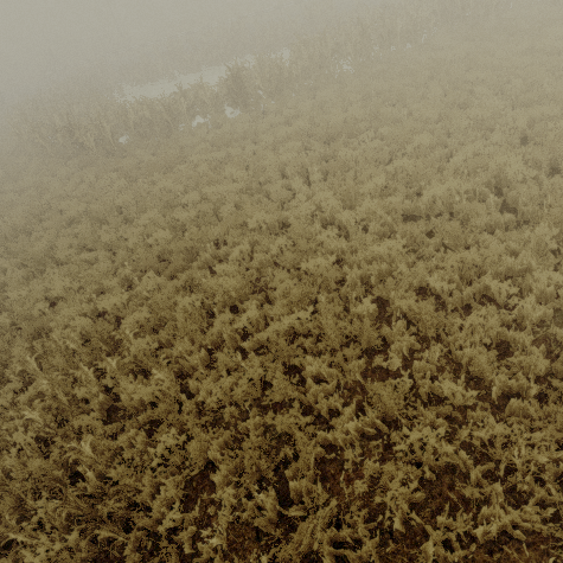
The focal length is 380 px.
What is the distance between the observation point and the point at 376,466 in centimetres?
454

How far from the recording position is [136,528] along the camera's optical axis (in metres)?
4.88

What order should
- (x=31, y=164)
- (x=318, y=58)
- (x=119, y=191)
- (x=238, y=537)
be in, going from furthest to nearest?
(x=31, y=164) → (x=318, y=58) → (x=119, y=191) → (x=238, y=537)

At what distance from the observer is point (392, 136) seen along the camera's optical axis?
10128mm

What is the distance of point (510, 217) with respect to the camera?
22.9 ft

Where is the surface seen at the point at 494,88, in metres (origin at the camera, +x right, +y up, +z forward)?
(6.47, 5.85, 11.13)

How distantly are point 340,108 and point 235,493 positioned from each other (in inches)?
467

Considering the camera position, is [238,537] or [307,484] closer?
[307,484]

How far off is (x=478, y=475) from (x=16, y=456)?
6633mm

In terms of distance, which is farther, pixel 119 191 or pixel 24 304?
pixel 119 191

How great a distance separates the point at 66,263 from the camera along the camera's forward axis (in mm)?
10704

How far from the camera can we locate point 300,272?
297 inches

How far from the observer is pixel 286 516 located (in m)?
4.58

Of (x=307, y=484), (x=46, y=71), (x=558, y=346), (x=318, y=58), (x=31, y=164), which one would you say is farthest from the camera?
(x=46, y=71)

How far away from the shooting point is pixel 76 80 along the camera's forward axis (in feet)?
97.7

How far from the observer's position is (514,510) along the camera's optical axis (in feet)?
13.0

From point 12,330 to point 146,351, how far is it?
14.2ft

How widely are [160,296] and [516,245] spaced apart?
651 centimetres

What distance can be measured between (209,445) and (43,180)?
15.1 m

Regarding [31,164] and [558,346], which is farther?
[31,164]

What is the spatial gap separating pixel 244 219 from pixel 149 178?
219 inches
